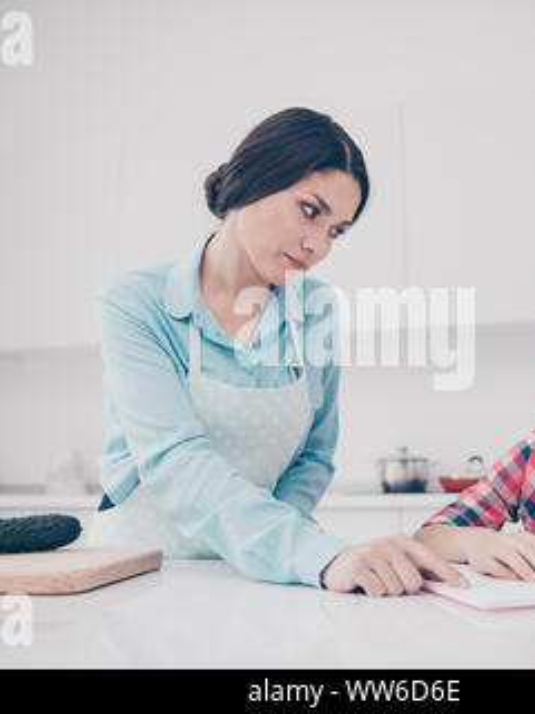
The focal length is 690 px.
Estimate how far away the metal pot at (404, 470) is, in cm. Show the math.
Endpoints: (378, 467), (430, 467)
Actual size ≈ 17.0 cm
Size in pixels = 430 − 378 = 52 px
Depth = focal length × actual size / size in pixels = 690 × 17.0 / 52 = 225.6 cm
